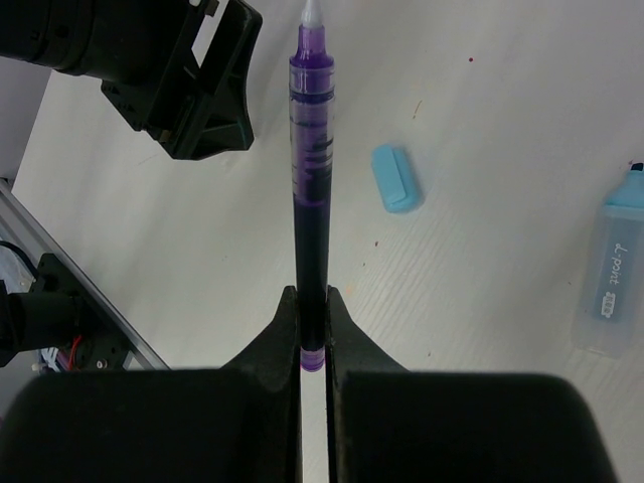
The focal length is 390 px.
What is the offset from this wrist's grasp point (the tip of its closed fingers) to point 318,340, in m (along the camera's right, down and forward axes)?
(0.001, 0.011, -0.021)

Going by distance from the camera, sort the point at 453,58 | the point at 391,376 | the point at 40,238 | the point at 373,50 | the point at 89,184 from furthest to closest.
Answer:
the point at 40,238 > the point at 89,184 > the point at 373,50 > the point at 453,58 > the point at 391,376

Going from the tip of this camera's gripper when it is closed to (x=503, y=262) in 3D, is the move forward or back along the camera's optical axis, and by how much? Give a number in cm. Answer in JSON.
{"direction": "forward", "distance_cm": 9.0}

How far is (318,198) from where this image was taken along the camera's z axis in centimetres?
9.5

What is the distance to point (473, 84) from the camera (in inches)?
10.04

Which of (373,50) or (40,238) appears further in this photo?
(40,238)

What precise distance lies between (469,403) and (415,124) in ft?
0.866

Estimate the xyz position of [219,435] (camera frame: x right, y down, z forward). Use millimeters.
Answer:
(-8, 16, 32)

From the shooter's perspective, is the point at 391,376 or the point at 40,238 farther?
the point at 40,238

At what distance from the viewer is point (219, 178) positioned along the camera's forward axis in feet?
1.187

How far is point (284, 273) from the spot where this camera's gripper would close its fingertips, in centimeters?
17.2

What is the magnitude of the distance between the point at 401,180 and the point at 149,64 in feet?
0.544

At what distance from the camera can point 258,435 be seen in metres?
0.046

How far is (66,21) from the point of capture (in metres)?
0.178

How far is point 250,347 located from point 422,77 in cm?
24.5

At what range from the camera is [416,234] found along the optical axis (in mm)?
267

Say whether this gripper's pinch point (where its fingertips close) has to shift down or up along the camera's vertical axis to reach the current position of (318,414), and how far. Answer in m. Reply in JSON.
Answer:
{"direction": "down", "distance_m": 0.108}

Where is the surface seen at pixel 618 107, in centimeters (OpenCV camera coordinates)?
(16.5, -7.5, 21.5)

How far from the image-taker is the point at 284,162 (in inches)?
12.87

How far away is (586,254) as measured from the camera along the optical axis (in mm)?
218

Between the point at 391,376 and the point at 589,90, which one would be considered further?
the point at 589,90

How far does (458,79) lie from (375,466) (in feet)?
0.905

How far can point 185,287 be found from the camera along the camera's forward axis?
37.4 centimetres

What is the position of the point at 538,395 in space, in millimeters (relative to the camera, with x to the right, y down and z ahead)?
(19, 13, 33)

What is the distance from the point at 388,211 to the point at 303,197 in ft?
0.598

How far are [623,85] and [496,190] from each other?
0.085 meters

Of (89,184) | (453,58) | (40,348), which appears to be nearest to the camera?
(453,58)
